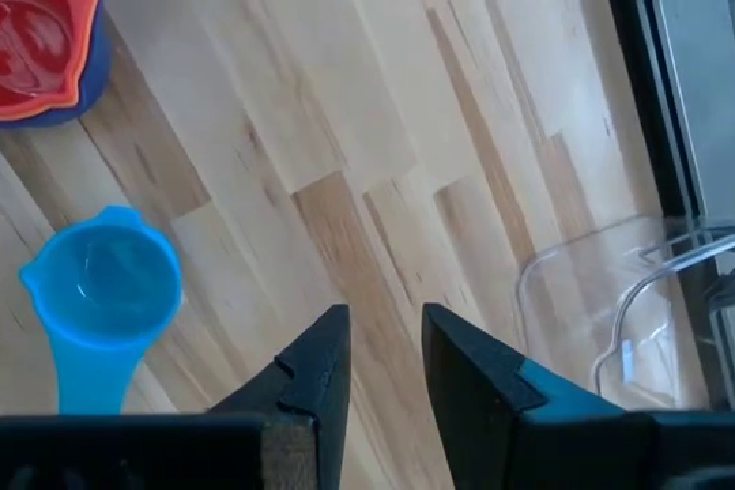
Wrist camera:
Looking through the wrist camera, on which side of the gripper would you find the blue cup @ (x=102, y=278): right or left? left
Scanning this image right to left, as in Arabic, would you reach the blue cup before or after the centre? after
